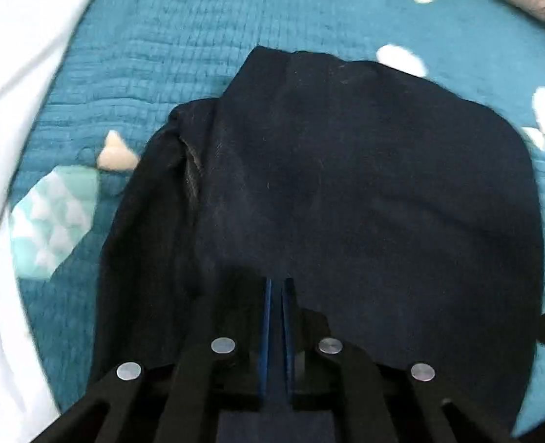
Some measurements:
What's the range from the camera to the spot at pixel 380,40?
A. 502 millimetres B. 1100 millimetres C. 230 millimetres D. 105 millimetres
C. 230 millimetres
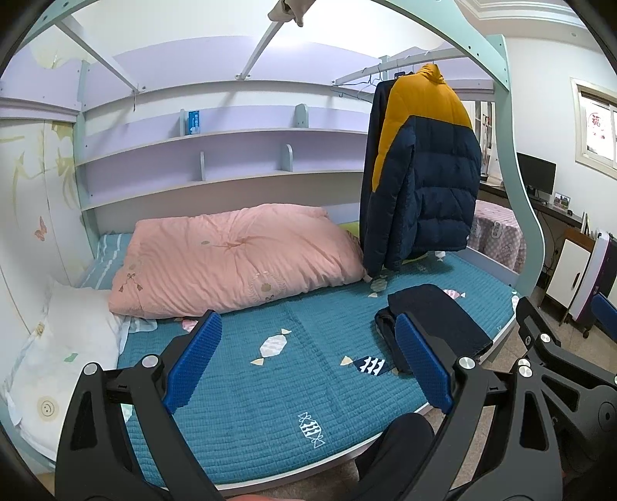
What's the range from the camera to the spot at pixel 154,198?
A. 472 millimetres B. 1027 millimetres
B. 1027 millimetres
